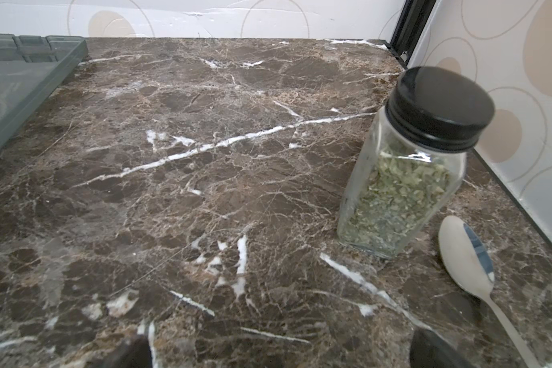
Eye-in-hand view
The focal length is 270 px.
I can touch the jar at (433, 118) with my fingertips by moving 62 millimeters right, 63 millimeters up and 47 millimeters forward.
From the end effector fingertips to the spoon it is 152 millimeters.
